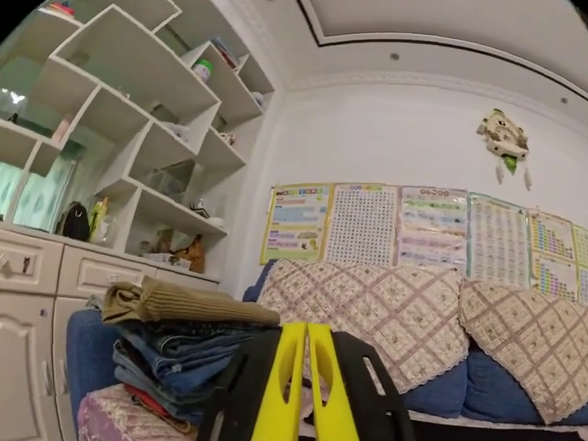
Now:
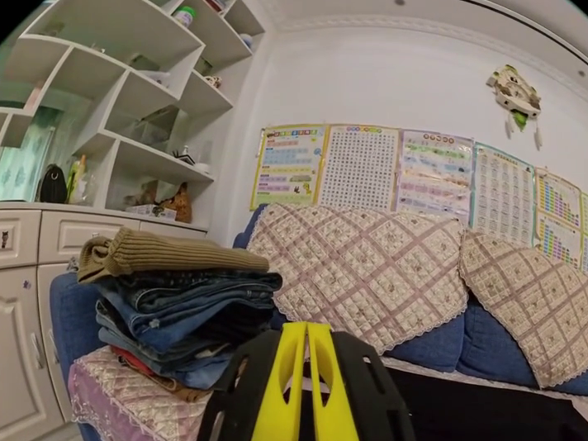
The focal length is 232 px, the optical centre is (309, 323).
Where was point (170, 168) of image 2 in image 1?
[186, 219]
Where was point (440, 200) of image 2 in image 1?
[438, 251]
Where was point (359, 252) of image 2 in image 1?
[363, 306]
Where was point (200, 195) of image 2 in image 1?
[213, 247]
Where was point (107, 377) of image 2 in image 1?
[120, 414]
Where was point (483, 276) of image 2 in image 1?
[482, 322]
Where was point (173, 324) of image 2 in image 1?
[193, 370]
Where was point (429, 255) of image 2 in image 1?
[430, 306]
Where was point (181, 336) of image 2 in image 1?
[200, 381]
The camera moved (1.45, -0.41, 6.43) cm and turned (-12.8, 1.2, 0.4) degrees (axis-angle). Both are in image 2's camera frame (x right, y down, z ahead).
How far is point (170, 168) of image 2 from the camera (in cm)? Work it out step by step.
In image 1: (186, 219)
Lens distortion: too large to triangulate
Estimated depth: about 164.2 cm
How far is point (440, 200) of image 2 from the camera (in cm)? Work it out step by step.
In image 1: (438, 251)
Lens distortion: too large to triangulate
Estimated depth: about 173.2 cm
